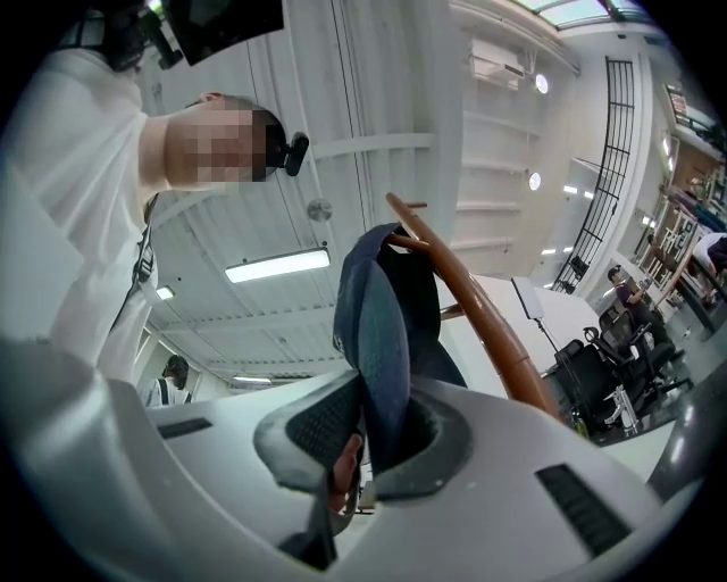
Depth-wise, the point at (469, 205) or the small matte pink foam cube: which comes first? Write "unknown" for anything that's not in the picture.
unknown
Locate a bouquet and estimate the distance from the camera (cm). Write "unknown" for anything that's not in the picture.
unknown
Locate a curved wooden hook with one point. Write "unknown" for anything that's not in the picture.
(476, 307)
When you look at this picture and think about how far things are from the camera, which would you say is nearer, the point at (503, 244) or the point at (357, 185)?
the point at (357, 185)
